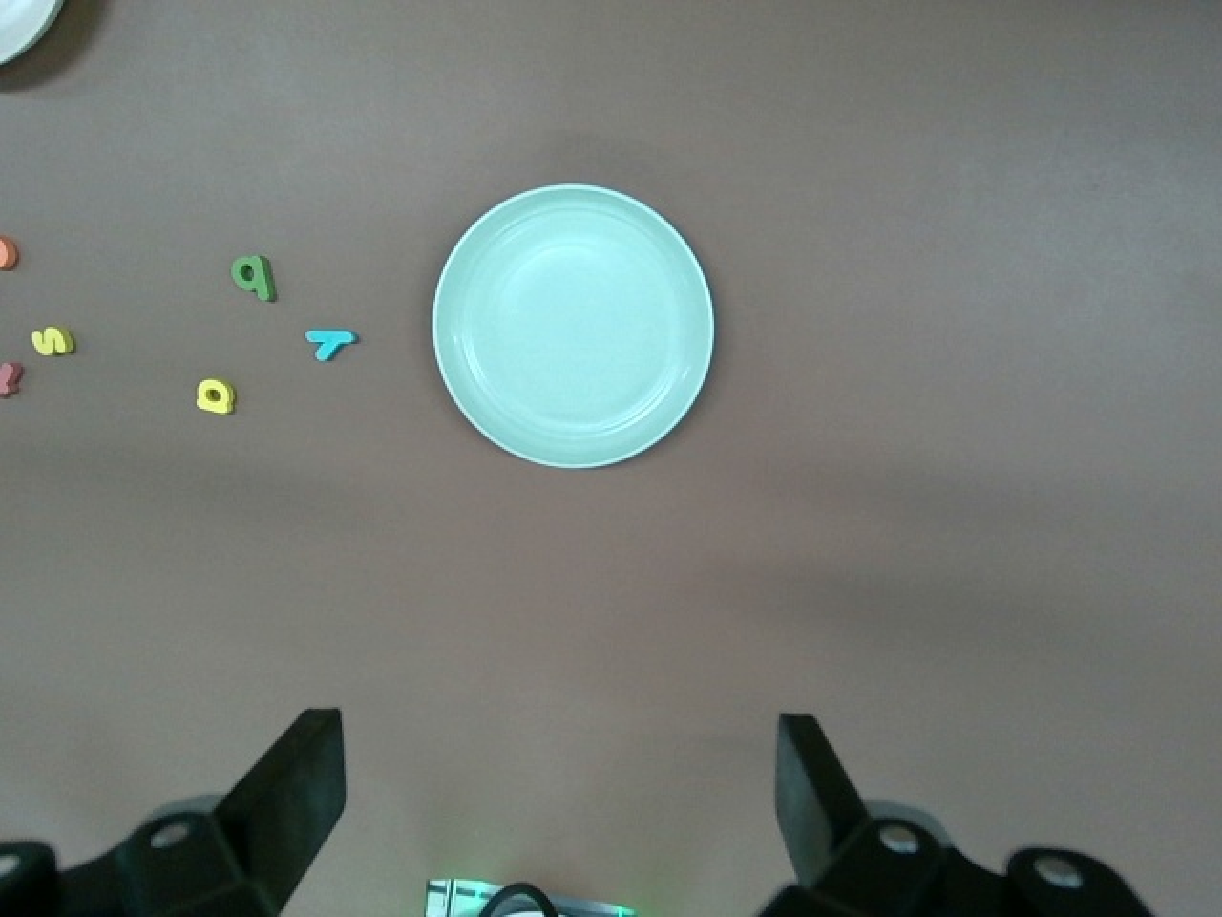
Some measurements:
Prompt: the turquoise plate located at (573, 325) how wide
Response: approximately 19.9 centimeters

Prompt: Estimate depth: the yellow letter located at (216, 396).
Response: approximately 57.2 centimeters

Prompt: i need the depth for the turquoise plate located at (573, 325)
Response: approximately 54.1 centimeters

